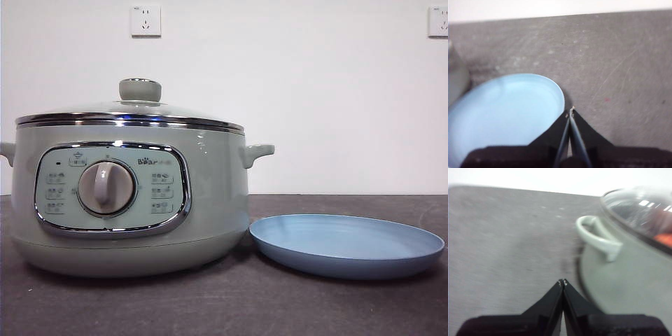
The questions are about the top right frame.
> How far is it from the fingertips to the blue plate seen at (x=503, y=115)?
Looks like 20.4 cm.
